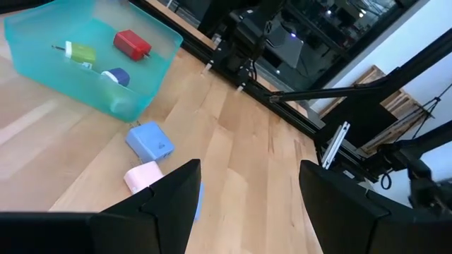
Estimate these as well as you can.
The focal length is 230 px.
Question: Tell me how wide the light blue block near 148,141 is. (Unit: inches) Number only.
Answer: 1.9

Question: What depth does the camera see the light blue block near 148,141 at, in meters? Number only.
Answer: 0.322

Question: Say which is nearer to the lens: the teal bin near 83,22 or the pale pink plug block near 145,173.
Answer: pale pink plug block

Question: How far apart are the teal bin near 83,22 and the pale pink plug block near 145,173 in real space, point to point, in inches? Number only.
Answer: 14.0

